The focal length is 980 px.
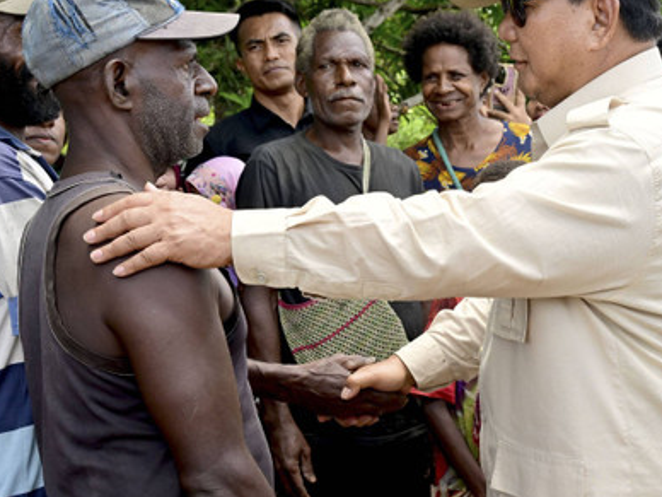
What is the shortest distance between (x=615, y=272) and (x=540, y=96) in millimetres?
558

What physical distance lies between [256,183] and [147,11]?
61.7 inches

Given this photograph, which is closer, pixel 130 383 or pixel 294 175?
pixel 130 383

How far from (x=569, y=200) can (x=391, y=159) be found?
1.77 m

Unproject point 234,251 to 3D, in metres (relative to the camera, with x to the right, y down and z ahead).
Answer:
(-0.19, 0.01, 1.93)

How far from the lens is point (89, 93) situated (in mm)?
1924

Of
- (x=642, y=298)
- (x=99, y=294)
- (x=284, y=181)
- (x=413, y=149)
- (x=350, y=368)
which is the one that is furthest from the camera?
(x=413, y=149)

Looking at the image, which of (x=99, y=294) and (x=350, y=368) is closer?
(x=99, y=294)

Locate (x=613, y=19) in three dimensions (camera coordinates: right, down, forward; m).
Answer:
(0.64, -0.52, 2.22)

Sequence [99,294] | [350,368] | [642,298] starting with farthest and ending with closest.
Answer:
1. [350,368]
2. [642,298]
3. [99,294]

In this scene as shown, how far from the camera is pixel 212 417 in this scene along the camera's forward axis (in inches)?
67.2

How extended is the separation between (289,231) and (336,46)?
1.83 metres

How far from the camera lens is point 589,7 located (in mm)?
2230

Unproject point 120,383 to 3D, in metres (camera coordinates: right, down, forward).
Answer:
(-0.37, 0.23, 1.72)

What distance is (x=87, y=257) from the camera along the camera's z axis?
1.73 metres

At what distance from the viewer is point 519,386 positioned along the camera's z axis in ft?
7.16

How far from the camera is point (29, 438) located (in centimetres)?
226

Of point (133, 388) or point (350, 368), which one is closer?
point (133, 388)

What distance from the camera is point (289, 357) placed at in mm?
3440

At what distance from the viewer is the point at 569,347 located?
6.87 feet

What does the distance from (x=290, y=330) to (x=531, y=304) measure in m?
1.37

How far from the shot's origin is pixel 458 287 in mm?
2009

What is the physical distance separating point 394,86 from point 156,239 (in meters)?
5.16
